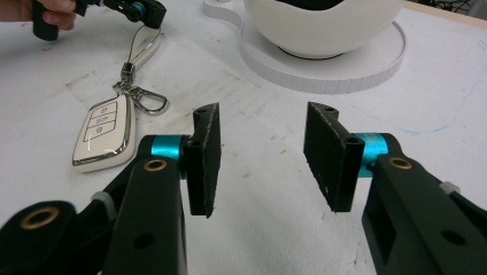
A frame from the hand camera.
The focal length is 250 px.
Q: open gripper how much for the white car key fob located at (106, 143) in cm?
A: 4.2 cm
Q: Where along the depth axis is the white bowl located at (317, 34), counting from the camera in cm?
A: 18.7 cm
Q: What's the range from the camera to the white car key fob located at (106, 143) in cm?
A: 18.0 cm
